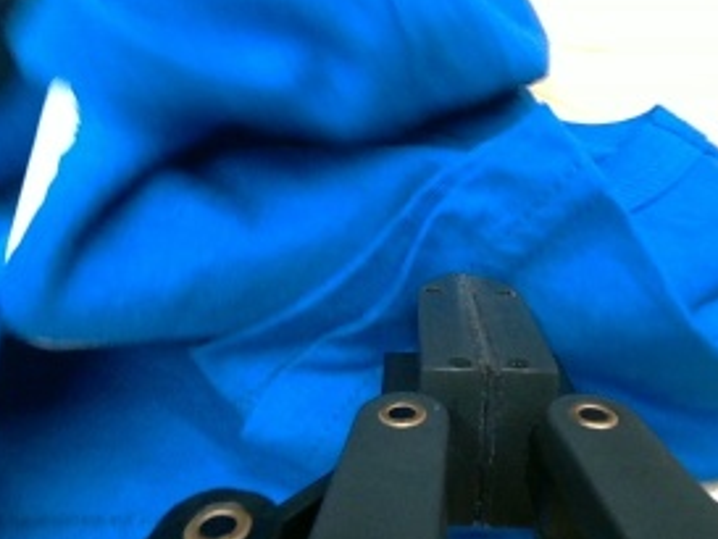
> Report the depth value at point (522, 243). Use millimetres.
100 mm.
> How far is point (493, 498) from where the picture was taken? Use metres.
0.075 m.
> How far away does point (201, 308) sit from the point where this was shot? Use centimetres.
11.8 cm.
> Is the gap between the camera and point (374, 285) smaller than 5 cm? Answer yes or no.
No.
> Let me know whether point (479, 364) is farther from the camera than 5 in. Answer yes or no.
No.
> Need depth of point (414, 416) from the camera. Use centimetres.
6.9 cm.
